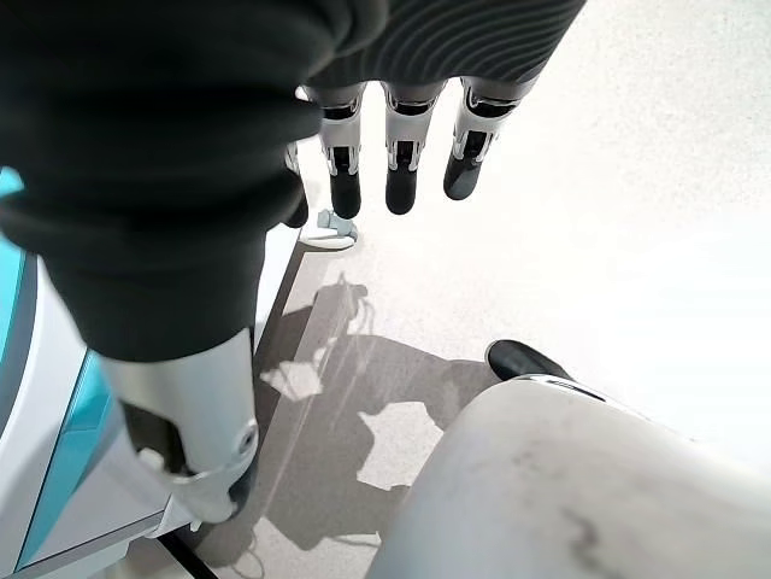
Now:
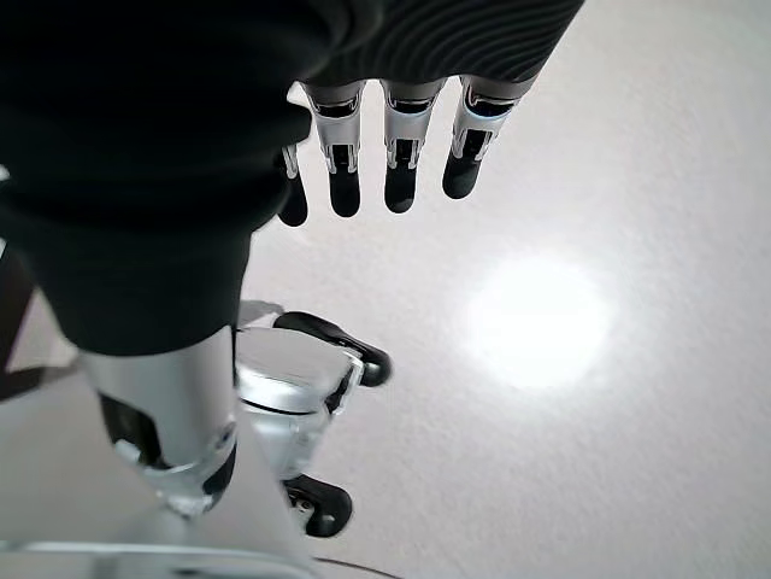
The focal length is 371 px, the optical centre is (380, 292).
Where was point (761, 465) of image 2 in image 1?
out of view
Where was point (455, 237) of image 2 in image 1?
[712, 285]
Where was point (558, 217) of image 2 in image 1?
out of view
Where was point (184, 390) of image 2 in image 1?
on the gripper
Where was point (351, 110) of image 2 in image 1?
on the gripper
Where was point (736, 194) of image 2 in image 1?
out of view
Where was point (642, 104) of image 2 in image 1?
out of view
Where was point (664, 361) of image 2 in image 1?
out of view
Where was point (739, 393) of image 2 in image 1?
out of view
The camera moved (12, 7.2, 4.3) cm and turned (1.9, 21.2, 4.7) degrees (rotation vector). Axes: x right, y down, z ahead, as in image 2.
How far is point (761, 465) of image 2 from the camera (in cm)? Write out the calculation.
In image 1: out of view, so can't triangulate
Estimated depth ≈ 60.2 cm
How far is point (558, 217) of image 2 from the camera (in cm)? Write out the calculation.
In image 1: out of view, so can't triangulate
Estimated depth ≈ 61.4 cm
